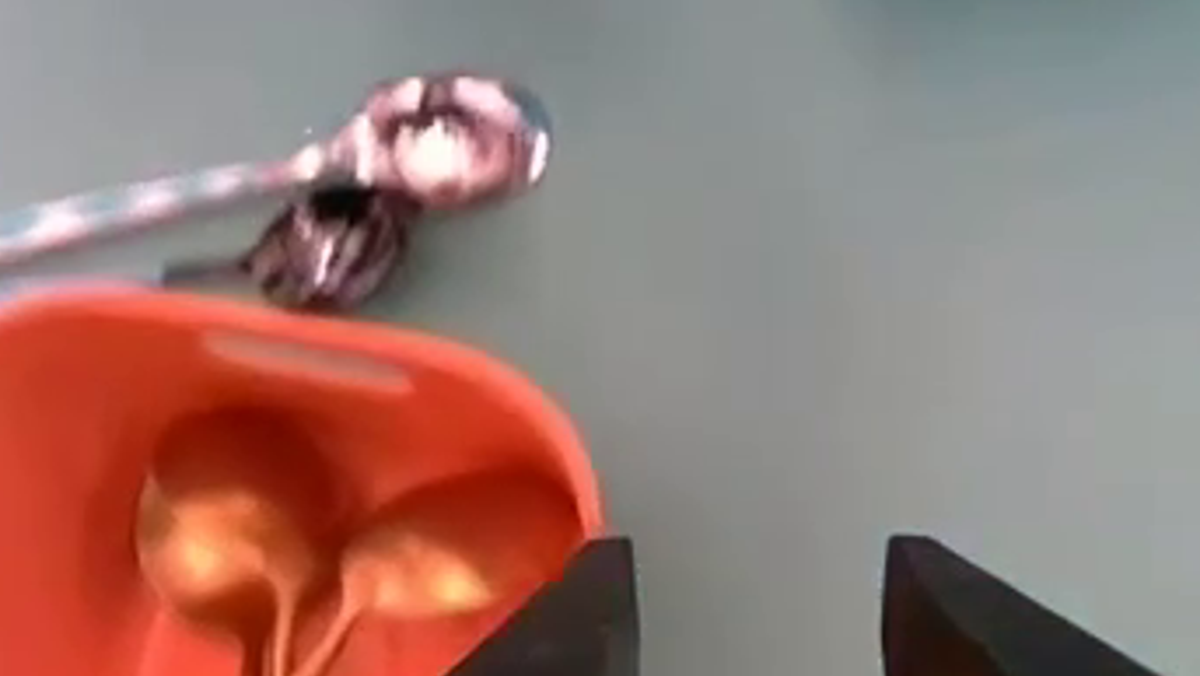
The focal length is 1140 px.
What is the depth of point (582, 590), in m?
0.093
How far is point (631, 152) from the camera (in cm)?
29.7
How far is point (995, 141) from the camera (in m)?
0.278
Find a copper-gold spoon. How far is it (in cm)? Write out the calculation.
Location: (239, 492)
Opposite edges: (137, 530), (315, 583)
Span in pixels = √((315 - 137)² + (583 - 530)²) = 186 px
Physical span ≈ 4.4 cm
Depth = focal length · physical span / span in pixels = 1140 · 4.4 / 186 = 27.0 cm
